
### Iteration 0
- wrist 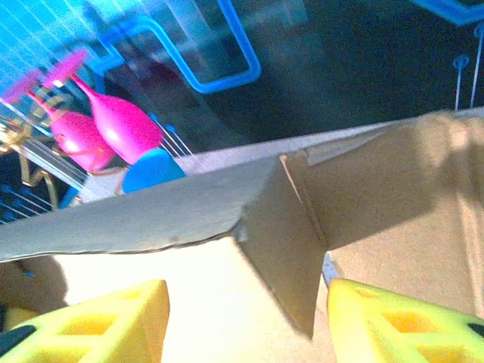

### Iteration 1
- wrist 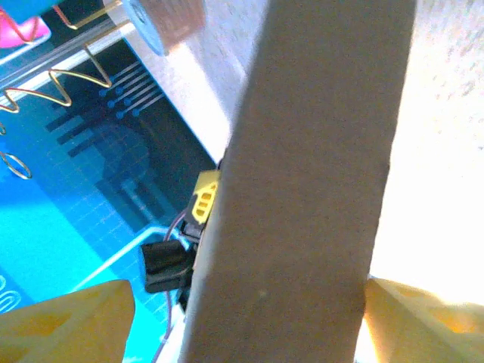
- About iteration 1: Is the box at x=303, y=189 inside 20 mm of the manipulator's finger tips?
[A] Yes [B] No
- [B] No

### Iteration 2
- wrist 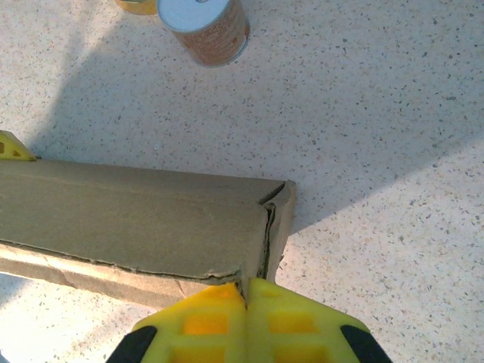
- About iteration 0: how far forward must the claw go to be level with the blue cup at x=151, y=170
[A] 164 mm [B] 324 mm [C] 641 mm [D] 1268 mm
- [B] 324 mm
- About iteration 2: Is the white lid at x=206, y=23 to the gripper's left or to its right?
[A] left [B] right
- [A] left
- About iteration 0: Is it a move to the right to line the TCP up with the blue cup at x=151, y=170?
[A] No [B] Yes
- [A] No
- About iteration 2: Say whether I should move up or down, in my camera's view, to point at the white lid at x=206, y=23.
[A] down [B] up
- [B] up
